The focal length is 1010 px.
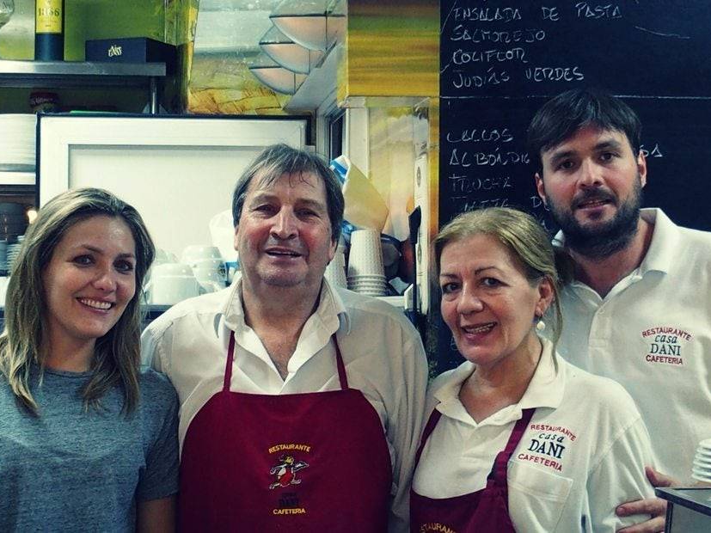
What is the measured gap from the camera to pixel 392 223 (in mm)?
2680

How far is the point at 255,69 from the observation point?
3.31 meters

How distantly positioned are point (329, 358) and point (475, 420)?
1.23 feet

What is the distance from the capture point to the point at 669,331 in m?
2.14

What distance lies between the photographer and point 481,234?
6.69 ft

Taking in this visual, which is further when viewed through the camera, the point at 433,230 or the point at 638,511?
the point at 433,230

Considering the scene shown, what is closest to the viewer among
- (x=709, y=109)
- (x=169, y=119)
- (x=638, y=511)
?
(x=638, y=511)

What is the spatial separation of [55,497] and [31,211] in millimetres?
2894

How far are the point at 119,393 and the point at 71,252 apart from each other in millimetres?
291

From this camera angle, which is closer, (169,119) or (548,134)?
(548,134)

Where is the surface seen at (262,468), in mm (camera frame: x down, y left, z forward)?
(423, 195, 2118)

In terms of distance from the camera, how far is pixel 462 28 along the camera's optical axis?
7.68ft

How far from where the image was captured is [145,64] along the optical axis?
13.5 ft

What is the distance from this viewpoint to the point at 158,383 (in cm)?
209

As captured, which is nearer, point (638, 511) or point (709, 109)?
point (638, 511)

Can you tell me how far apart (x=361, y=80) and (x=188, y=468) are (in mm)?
934

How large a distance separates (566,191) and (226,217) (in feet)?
4.88

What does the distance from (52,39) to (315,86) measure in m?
1.55

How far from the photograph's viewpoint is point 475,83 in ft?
7.68

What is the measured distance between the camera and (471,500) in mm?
1967

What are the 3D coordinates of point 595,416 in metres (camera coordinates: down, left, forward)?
(0.29, -0.47, 1.97)

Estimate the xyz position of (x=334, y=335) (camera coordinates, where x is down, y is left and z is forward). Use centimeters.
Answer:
(15, 5, 226)

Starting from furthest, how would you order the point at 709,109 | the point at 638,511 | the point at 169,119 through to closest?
the point at 169,119, the point at 709,109, the point at 638,511
